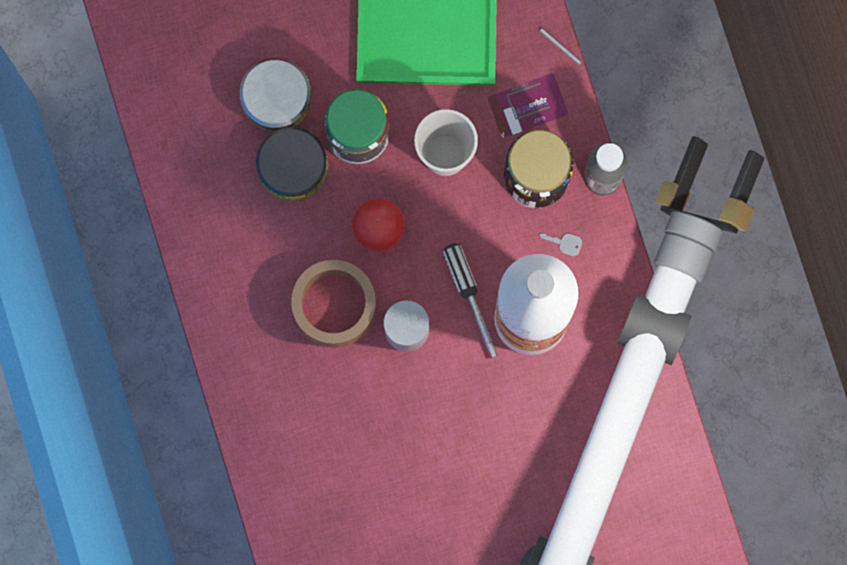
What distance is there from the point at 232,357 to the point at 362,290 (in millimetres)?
175

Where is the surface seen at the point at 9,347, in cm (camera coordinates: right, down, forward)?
(-42.6, 6.7, 307.6)

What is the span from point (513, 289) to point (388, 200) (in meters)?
0.300

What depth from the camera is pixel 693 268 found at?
3447 millimetres

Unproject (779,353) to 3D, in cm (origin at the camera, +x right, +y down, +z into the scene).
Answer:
(52.9, 10.6, 445.0)

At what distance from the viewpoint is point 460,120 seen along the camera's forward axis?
11.590 ft

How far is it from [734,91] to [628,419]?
1.223m

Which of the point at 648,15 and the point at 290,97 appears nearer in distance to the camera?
the point at 290,97

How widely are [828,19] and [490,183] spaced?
48.3 centimetres

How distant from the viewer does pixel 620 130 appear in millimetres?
4496

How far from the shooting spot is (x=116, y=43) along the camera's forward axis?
3.625m

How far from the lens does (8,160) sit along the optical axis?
368.2cm

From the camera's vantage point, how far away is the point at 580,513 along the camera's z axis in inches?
131.08

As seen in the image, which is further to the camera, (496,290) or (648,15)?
(648,15)

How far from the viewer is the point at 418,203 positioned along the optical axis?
11.807 feet

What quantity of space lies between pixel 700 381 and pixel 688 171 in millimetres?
984

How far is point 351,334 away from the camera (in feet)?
11.579

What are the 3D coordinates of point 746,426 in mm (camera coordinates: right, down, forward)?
(479, 214, 4436)

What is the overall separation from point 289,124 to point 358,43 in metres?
0.132

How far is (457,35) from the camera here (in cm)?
362.3

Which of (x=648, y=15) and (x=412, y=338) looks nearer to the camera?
(x=412, y=338)
